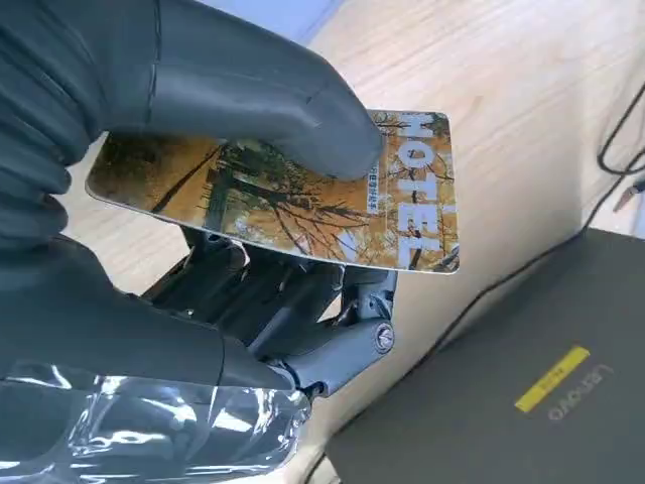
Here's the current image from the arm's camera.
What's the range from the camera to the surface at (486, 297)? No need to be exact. I'd say 41 centimetres.
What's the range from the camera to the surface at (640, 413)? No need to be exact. I'd say 26 centimetres.
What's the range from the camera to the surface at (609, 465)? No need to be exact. I'd say 25 centimetres.
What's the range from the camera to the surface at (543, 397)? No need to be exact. I'd say 31 centimetres.
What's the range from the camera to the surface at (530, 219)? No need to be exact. I'd say 39 centimetres.
